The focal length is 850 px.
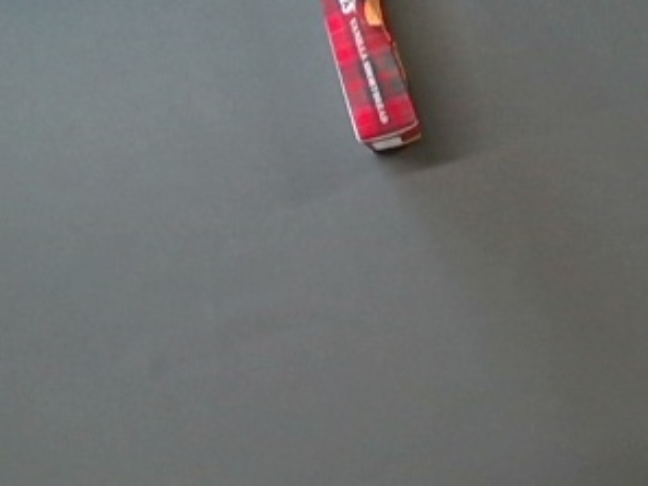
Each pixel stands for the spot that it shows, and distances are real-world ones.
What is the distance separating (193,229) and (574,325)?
1.019ft

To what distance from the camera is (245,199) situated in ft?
2.240

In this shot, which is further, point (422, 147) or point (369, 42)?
point (422, 147)

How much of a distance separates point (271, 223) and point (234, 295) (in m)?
0.065

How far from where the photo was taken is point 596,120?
2.107ft

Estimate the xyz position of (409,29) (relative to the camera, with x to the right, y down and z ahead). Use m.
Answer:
(0.066, -0.160, 0.662)

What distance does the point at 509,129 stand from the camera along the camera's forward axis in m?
0.652

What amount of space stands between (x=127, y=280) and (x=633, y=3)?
446mm

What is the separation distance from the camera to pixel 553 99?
64.7 cm

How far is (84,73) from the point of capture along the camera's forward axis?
2.292ft

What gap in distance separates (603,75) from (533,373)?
9.26 inches

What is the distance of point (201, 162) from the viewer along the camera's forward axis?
0.687 m

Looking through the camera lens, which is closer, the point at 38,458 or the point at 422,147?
the point at 422,147

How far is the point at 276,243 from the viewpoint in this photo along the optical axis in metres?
0.680

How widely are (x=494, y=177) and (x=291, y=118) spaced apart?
16.3 cm

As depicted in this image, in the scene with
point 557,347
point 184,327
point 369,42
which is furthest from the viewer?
point 184,327

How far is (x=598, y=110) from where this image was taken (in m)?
0.642

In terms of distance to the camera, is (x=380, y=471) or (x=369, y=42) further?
(x=380, y=471)

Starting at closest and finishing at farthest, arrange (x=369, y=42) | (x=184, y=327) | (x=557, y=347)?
(x=369, y=42), (x=557, y=347), (x=184, y=327)

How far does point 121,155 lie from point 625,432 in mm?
455

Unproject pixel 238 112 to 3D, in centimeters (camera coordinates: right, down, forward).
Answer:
(-6.4, -9.9, 68.2)

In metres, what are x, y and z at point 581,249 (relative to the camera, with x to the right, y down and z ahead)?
(0.200, 0.005, 0.646)

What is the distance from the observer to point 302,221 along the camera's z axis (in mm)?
677
